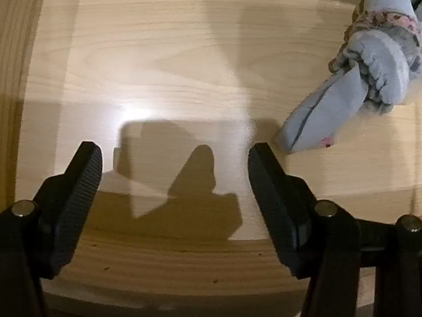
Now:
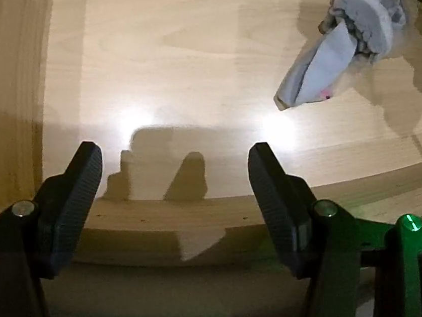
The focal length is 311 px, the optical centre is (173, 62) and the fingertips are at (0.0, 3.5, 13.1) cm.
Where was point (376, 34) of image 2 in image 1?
[391, 83]
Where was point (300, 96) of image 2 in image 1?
[299, 141]
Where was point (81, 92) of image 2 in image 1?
[61, 112]
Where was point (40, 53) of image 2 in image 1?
[22, 59]
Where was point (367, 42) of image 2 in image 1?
[380, 90]
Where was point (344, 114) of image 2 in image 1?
[343, 164]
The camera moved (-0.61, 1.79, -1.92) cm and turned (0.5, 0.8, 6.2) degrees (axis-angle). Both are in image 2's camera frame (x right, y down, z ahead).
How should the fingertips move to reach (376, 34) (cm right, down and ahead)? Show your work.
In image 1: (391, 83)
Lens distortion: too large to triangulate
Estimated depth ≈ 16.7 cm
Right of the camera ≈ 12.9 cm
Down from the camera ≈ -1.8 cm
From the fingertips = (right, down, depth) - fingertips = (12.9, -1.8, 16.7) - (0.0, 3.5, 13.1) = (12.9, -5.3, 3.6) cm
Between the fingers? no
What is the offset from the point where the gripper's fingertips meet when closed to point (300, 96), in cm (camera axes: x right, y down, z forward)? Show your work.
In image 1: (299, 141)
Lens distortion: too large to triangulate
Estimated depth ≈ 17.9 cm
Right of the camera ≈ 7.8 cm
Down from the camera ≈ 2.0 cm
From the fingertips = (right, down, depth) - fingertips = (7.8, 2.0, 17.9) - (0.0, 3.5, 13.1) = (7.8, -1.5, 4.8) cm
Between the fingers? no
